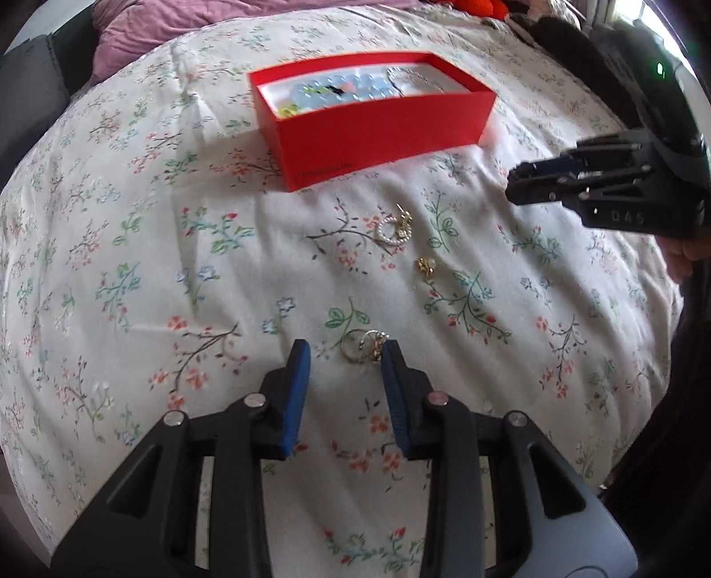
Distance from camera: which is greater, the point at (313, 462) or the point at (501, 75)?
point at (501, 75)
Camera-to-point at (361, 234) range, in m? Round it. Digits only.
0.15
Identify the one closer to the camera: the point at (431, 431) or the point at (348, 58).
point at (431, 431)
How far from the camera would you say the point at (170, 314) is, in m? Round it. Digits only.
0.13
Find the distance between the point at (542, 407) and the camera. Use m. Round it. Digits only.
0.11
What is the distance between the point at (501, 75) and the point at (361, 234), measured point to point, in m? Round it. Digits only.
0.41
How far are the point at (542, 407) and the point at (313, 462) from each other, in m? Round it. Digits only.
0.12
